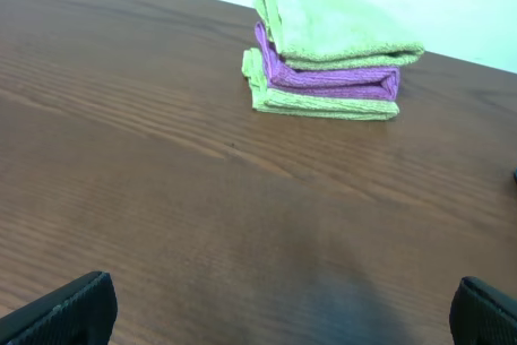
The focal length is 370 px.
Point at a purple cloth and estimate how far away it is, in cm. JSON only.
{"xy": [370, 83], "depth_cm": 38.0}
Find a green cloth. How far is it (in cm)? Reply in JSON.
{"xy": [332, 33], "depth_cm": 35.1}
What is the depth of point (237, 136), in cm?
35.5
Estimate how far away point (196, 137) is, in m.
0.345
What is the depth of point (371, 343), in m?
0.229
